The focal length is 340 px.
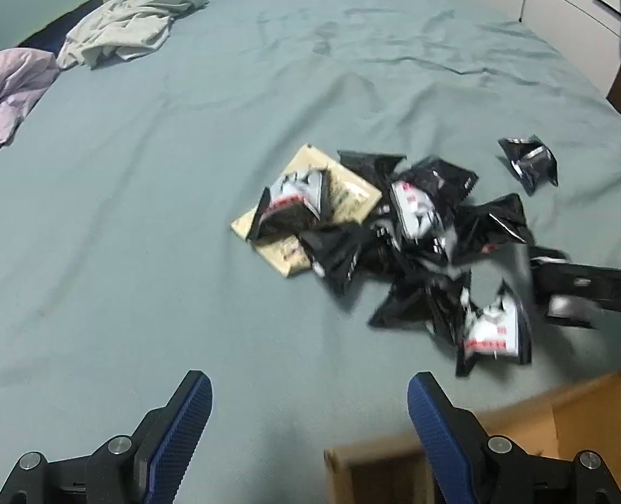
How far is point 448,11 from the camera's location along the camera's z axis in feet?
1.743

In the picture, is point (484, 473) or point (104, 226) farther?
point (104, 226)

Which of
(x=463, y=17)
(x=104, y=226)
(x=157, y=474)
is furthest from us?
(x=463, y=17)

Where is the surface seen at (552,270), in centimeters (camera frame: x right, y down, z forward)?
(14.2, 0.7, 16.3)

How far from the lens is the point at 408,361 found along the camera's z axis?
0.669ft

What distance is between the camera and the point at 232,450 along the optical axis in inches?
6.99

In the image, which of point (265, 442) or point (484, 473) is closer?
point (484, 473)

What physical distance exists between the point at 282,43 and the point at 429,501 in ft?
1.753

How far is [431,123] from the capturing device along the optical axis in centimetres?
31.7

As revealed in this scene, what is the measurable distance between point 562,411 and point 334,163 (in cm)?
24.9

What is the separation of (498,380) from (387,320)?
9.1 centimetres

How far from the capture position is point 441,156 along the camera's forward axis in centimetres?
29.4

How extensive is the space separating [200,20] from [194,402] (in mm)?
702

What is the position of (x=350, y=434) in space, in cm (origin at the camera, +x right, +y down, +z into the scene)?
(2.4, 10.8, 18.2)

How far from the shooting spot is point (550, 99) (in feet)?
1.189

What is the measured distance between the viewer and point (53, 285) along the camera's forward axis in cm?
23.9

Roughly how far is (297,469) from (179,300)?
0.460ft

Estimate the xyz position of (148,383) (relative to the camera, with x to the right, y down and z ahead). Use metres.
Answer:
(-0.110, 0.086, 0.199)

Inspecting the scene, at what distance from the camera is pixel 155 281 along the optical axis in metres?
0.238

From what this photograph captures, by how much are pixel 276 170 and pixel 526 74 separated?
43.0cm

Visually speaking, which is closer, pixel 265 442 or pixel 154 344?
pixel 265 442

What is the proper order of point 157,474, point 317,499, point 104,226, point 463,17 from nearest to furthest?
point 157,474, point 317,499, point 104,226, point 463,17

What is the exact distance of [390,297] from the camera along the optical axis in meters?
0.217
